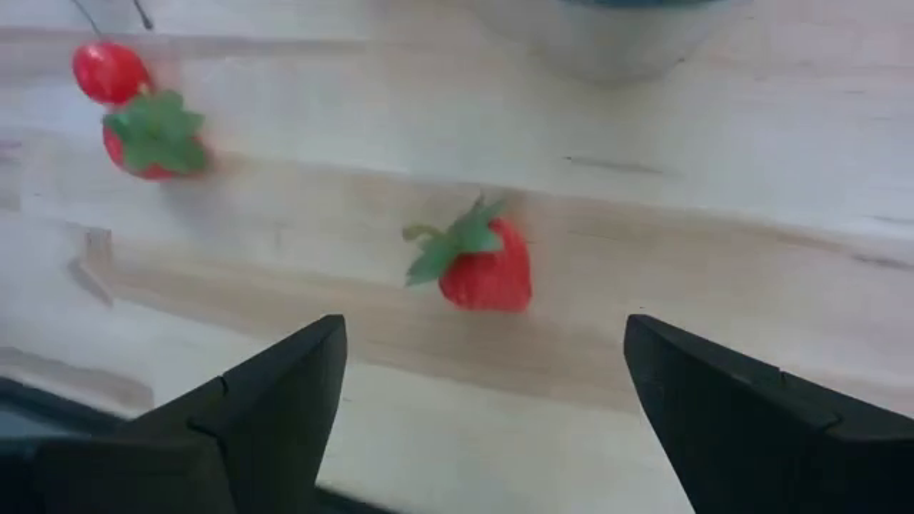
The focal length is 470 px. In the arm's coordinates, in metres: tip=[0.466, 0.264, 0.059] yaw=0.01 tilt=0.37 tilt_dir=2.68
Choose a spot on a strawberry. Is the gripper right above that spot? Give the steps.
Strawberry: at (484, 264)
Where the gripper would land: (539, 279)
Gap right in the picture ≈ -0.013 m
Gap up in the picture ≈ 0.010 m
Picture right, in the arm's axes = (cos(yaw), sin(yaw)) = (cos(0.01), sin(0.01)) = (1.000, 0.010)
Picture up, in the arm's axes = (-sin(yaw), cos(yaw)) = (-0.010, 1.000)
Move = gap right · picture right + gap up · picture up = -0.013 · (1.000, 0.010) + 0.010 · (-0.010, 1.000) = (-0.013, 0.010) m
New position = tip + move = (0.466, 0.264) + (-0.013, 0.010) = (0.453, 0.274) m
Distance to move = √((-0.013)² + 0.010²) = 0.016 m
Lined up (within 0.02 m)? 0.016 < 0.02, so yes
